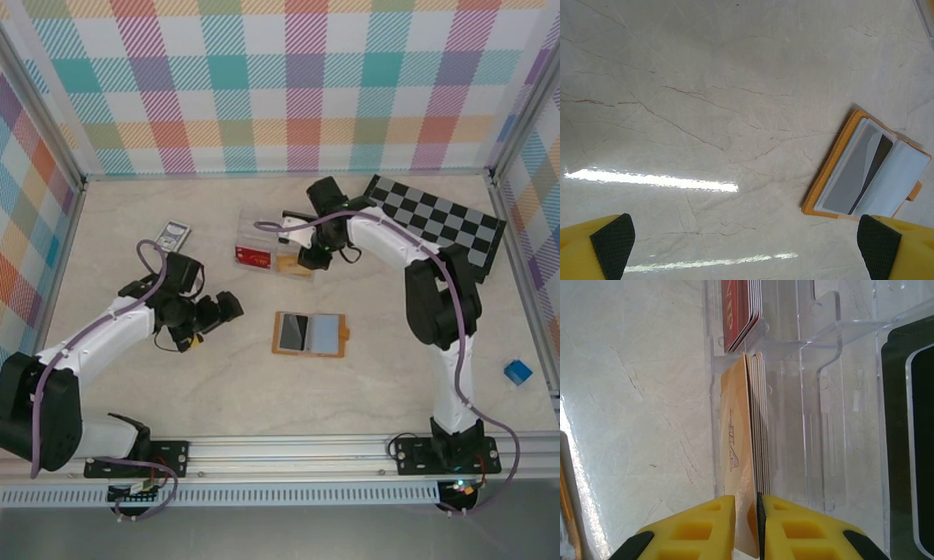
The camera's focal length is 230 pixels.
**Question:** In order to align with the card holder at [866, 171], should the arm translate left or right? Tell me briefly.
**Answer:** Right, as far as I can tell.

**Question:** How far is the card holder at [866, 171] in front of your fingers, counting only the direction they point? Tell me briefly.
**Answer:** 4.7 in ahead.

